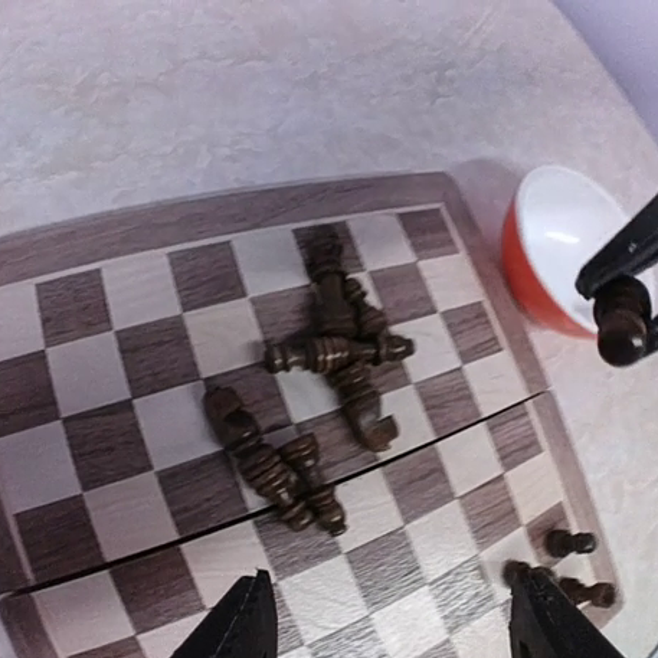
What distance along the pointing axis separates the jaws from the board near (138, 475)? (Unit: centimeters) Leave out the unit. 7.5
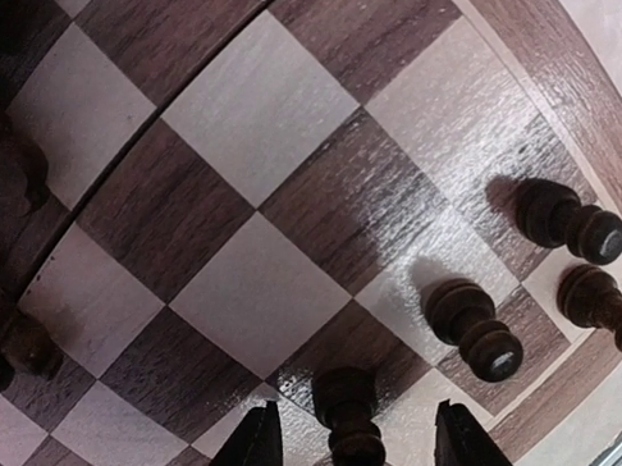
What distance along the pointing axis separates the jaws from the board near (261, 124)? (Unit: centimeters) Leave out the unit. 2.5
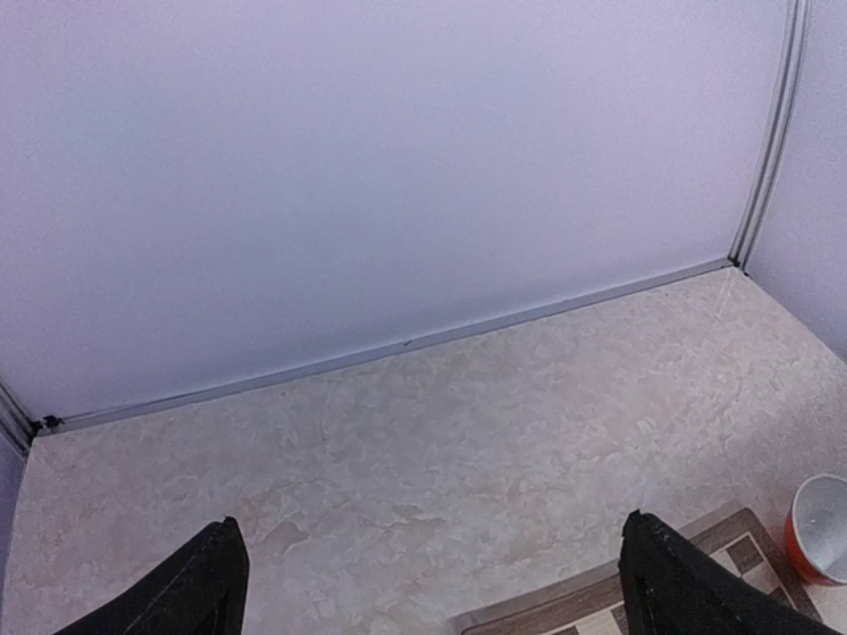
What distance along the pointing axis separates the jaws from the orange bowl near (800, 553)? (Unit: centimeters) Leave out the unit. 9.2
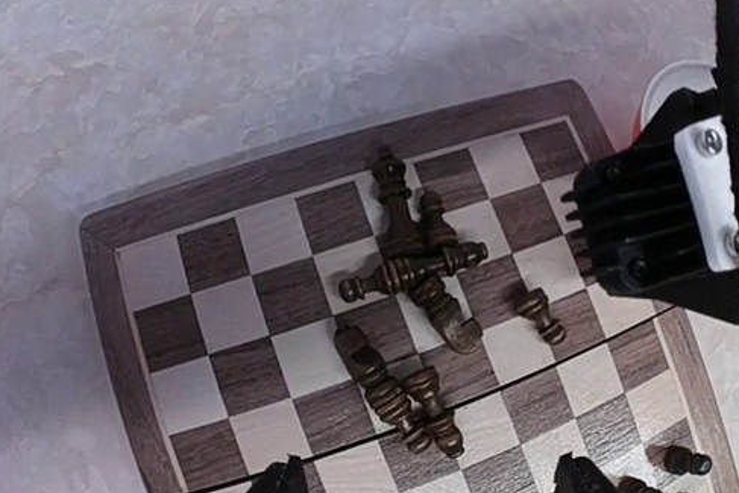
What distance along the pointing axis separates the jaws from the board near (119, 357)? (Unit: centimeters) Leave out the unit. 10.7
